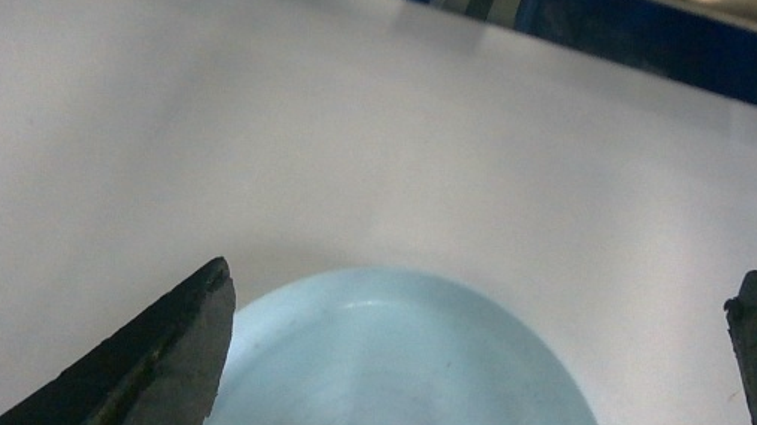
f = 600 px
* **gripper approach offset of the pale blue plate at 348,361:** 9.7 centimetres
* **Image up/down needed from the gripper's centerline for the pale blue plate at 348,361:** down
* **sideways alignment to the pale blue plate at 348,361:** 4.5 centimetres left
